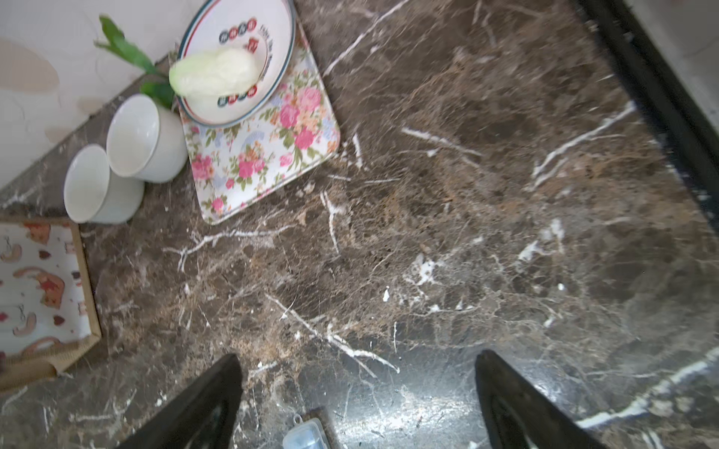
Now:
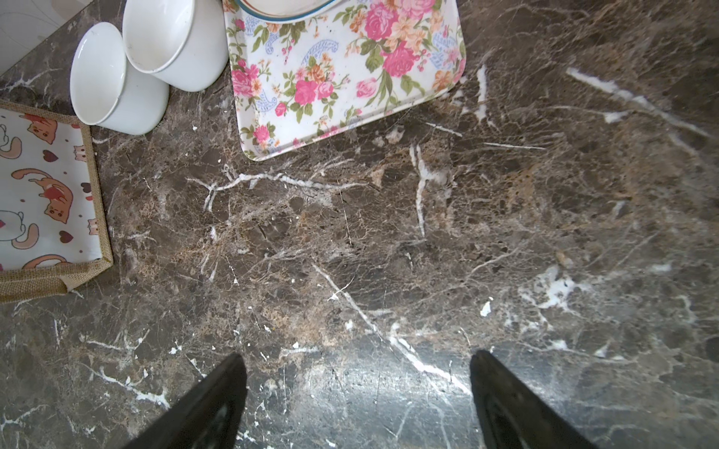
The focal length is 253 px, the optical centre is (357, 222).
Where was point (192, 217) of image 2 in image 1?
[169, 279]
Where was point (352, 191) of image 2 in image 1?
[286, 232]
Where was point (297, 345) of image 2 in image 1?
[260, 364]
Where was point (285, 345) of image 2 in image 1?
[251, 367]
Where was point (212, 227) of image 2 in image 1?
[186, 283]
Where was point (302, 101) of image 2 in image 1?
[244, 175]
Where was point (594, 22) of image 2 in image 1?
[410, 100]
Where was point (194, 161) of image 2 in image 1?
[168, 234]
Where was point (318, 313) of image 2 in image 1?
[274, 333]
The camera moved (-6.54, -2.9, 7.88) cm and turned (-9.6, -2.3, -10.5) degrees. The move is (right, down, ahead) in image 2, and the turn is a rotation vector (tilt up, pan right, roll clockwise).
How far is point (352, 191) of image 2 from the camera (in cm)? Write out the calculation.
Match in image 1: (286, 232)
Lens distortion: small
With the camera's turn undone = (286, 232) rotated by (9.6, 2.3, 10.5) degrees = (299, 178)
Parallax in x = 299 − 352 = -53 px
Pixels from centre = 299 − 357 = -58 px
Depth = (focal length × move right − pixels from centre × move ahead) / parallax = (253 × (-6.54) − (-58) × 7.88) / (-53) = (-1654.62 − (-457.04)) / (-53) = -1197.58 / (-53) = 22.6 cm
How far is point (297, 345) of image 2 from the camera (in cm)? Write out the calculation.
Match in image 1: (260, 364)
Lens distortion: small, but non-square pixels can throw off triangulation
Estimated depth ≈ 24.4 cm
